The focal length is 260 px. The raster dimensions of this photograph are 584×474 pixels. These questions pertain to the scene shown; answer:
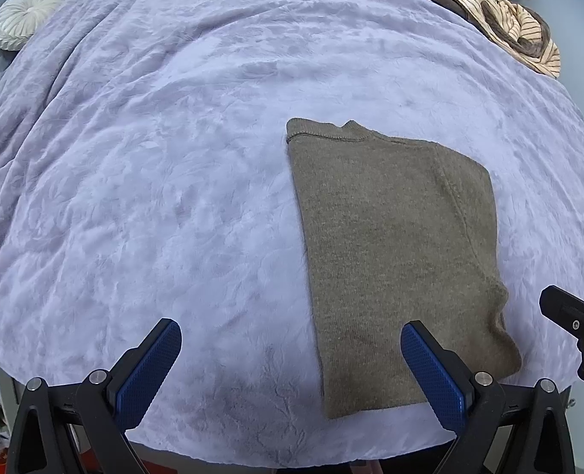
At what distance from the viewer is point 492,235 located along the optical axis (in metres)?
0.236

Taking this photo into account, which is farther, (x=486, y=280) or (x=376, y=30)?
(x=376, y=30)

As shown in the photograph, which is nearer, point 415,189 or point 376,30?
point 415,189

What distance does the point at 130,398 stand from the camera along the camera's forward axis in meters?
0.058

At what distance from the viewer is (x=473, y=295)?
21.6cm

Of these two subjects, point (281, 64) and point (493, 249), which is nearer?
point (493, 249)

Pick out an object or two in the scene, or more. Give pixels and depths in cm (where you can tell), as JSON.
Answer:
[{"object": "lavender blanket", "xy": [158, 167], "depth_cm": 30.7}, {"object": "round white cushion", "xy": [26, 15]}, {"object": "olive-brown knit garment", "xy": [394, 248], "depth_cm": 23.1}]

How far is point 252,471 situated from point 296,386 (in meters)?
0.134

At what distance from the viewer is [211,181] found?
29.8 cm

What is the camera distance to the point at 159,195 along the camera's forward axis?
0.295 metres

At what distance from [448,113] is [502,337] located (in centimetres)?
32.2

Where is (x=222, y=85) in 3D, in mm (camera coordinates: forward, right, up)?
(341, -103, 230)

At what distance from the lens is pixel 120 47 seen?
379mm

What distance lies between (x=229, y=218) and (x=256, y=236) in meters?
0.038

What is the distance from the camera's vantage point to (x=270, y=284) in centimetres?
25.8

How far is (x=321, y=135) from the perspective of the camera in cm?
30.1

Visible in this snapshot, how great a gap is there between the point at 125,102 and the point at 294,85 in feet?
0.936

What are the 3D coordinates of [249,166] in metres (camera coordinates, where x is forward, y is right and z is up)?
(0.303, -0.050, 0.084)
